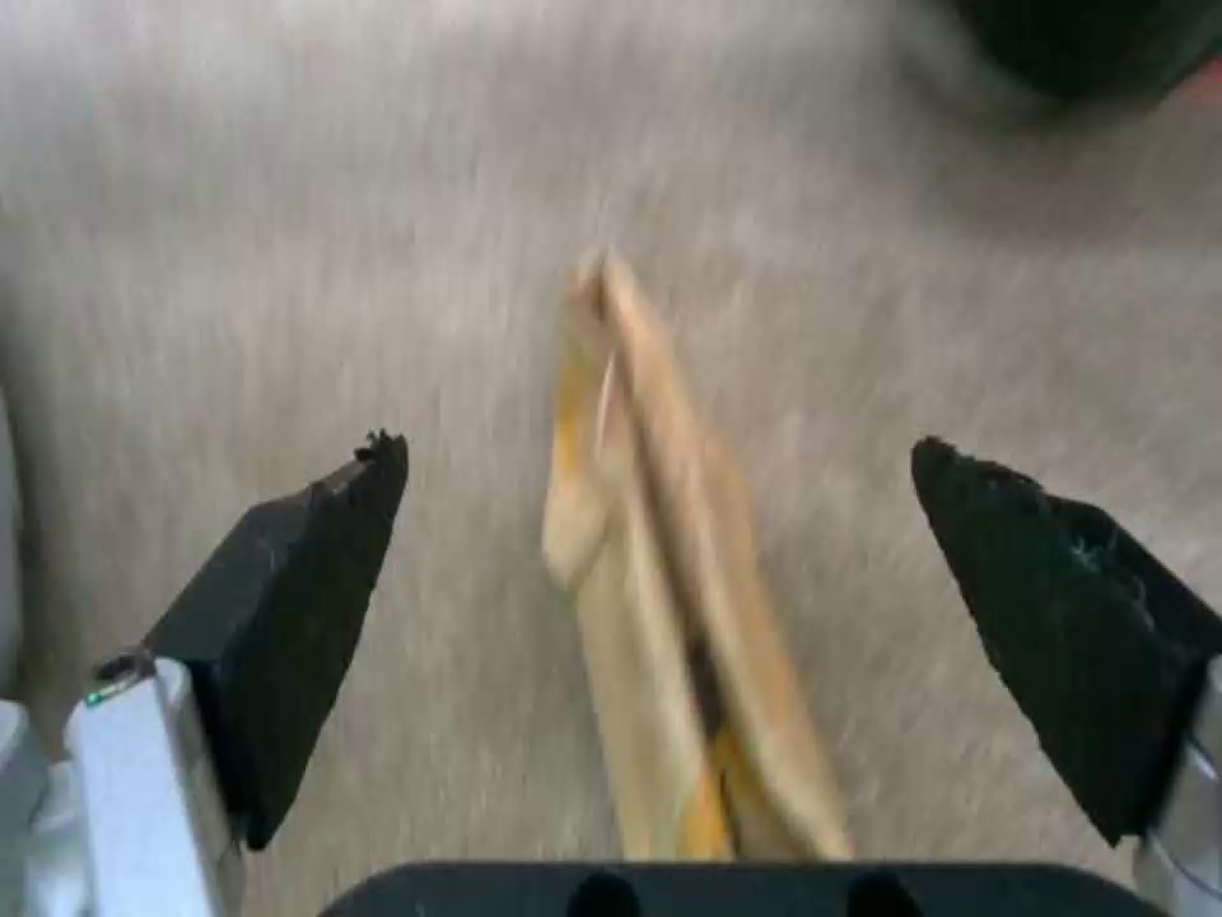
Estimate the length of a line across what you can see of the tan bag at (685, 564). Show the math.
Actual span ≈ 6.4 cm
Edges: (568, 596), (755, 546)
Apparent span = √((755 − 568)² + (596 − 546)²) = 194 px
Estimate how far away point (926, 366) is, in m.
0.26
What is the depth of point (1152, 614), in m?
0.07
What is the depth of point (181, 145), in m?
0.30
